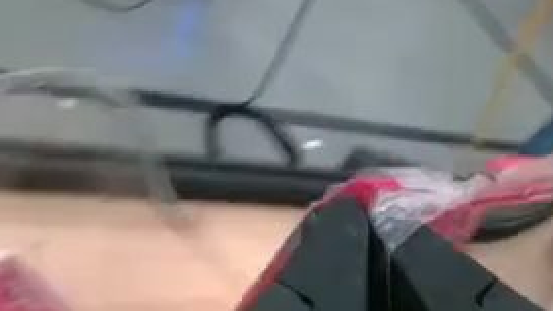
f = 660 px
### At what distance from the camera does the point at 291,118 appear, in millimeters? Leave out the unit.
1971

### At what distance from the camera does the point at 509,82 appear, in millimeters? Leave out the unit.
2867

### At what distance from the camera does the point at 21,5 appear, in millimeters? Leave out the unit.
1857

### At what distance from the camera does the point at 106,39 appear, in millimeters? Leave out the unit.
1895

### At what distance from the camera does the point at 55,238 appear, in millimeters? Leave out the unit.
325

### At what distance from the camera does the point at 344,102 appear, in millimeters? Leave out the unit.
2162

